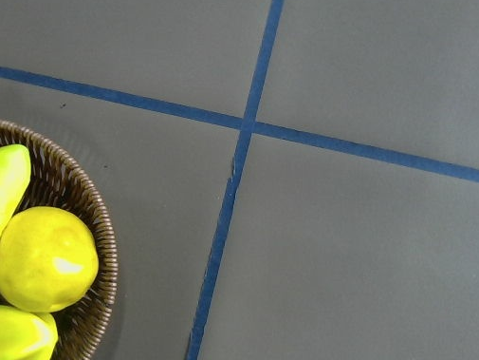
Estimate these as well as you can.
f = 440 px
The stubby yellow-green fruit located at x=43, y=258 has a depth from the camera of 29.6 cm.
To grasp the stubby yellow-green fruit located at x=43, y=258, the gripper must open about 6.8 cm.
